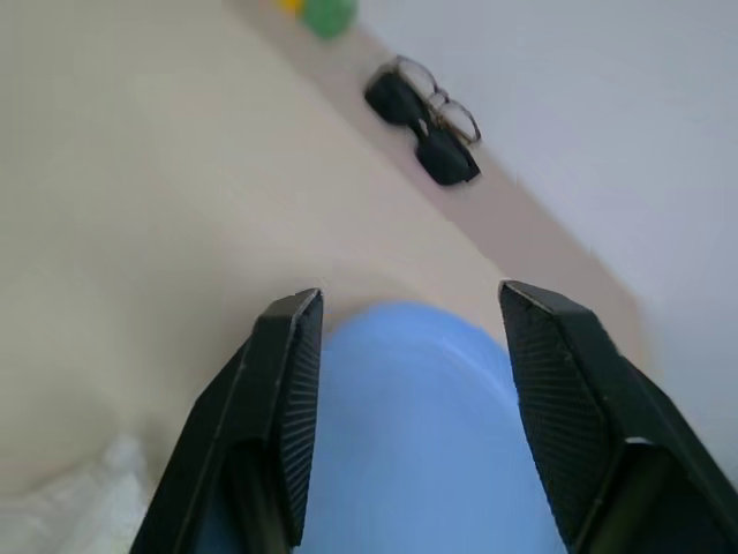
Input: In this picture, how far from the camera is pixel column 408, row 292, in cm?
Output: ~32.4 cm
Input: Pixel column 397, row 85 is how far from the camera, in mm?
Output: ~460 mm
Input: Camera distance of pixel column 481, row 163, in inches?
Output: ~21.7 in
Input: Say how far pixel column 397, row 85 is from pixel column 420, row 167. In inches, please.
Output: ~3.4 in
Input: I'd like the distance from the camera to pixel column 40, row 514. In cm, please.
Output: ~14.3 cm
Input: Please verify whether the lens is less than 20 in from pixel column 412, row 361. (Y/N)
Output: Y
